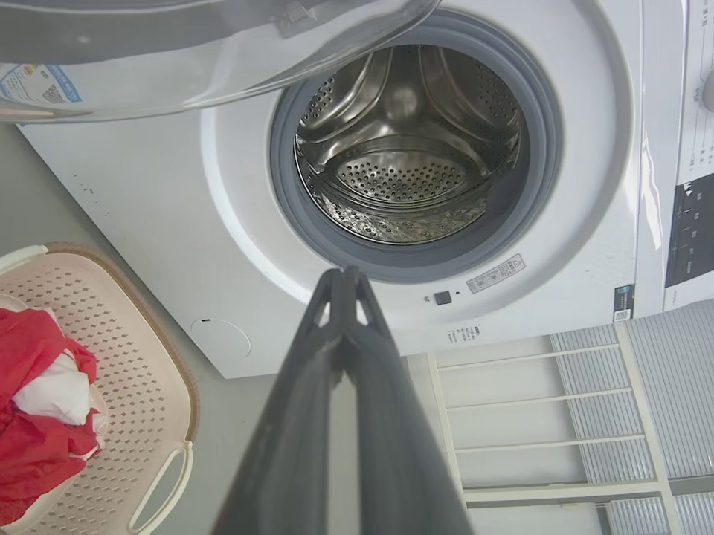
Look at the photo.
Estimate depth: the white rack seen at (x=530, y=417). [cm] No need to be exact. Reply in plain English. I'd say 176 centimetres.
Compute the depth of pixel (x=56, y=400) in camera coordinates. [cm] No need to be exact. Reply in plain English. 37 centimetres or so.
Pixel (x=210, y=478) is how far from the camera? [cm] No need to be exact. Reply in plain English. Depth: 69 centimetres.
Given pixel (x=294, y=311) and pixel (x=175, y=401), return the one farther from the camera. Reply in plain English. Pixel (x=294, y=311) is the more distant one.
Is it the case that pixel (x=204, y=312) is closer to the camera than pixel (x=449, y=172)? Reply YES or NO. YES
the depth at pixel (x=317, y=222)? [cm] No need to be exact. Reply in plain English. That's 53 centimetres.
